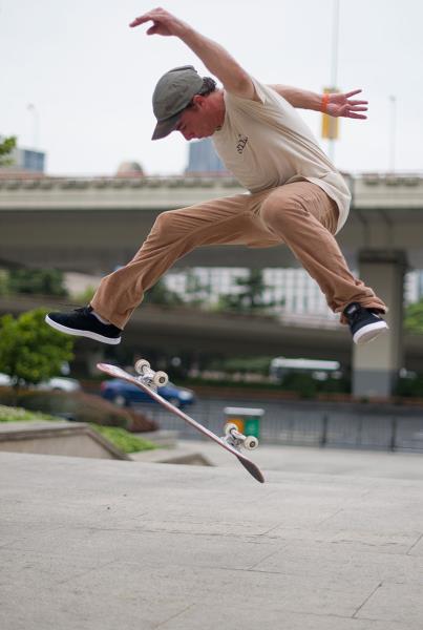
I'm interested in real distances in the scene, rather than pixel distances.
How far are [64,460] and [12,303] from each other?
5870 cm

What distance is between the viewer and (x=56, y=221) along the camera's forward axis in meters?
50.5

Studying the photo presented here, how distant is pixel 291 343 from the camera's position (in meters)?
66.9

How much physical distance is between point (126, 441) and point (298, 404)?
34883 millimetres

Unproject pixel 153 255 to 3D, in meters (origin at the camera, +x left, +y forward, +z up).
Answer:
(0.36, 5.95, 0.37)

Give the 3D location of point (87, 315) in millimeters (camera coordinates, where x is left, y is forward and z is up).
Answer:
(788, 6047, -3)

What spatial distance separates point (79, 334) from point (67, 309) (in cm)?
38

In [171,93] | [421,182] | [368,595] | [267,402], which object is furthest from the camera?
[267,402]

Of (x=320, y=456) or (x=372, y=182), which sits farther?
(x=372, y=182)

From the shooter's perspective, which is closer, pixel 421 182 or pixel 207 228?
pixel 207 228

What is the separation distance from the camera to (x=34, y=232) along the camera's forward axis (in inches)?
2019

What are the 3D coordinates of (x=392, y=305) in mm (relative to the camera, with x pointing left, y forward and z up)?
(-9485, 49938, 524)

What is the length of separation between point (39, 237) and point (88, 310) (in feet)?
152

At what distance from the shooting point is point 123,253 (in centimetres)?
5275

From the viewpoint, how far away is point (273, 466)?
2106 cm

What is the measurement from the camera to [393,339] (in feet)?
163

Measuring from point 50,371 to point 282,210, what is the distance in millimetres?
19035

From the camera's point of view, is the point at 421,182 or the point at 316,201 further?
the point at 421,182

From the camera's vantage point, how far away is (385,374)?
4875 cm

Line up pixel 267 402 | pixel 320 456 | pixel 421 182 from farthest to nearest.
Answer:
1. pixel 267 402
2. pixel 421 182
3. pixel 320 456

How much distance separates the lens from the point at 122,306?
6031 millimetres

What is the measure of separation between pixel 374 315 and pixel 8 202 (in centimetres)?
4559

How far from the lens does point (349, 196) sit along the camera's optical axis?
19.2 ft
